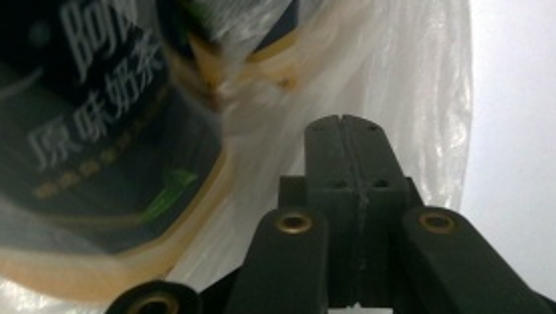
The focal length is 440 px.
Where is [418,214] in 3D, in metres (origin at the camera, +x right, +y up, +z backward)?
(0.024, -0.010, -0.073)

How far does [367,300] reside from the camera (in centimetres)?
8.2

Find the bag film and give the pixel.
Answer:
(420,73)

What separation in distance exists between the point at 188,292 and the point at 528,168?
0.108 metres

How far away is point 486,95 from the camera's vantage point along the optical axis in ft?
0.444

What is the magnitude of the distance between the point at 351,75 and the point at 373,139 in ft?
0.122

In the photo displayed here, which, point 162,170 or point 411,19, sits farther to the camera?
point 411,19

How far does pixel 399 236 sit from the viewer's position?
0.236ft

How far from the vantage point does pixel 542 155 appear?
0.127 metres

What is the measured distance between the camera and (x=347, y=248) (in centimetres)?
8.0

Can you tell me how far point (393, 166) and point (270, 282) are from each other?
0.120 ft

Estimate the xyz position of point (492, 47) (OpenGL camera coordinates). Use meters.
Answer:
(0.073, 0.037, -0.144)

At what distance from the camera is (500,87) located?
0.137m

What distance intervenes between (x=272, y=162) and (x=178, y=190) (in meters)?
0.029

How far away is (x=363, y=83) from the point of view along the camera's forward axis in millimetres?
124

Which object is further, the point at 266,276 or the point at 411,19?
the point at 411,19

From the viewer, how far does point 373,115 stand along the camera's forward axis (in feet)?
0.397

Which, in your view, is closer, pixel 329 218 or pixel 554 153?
pixel 329 218

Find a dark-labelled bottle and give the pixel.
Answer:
(23, 85)
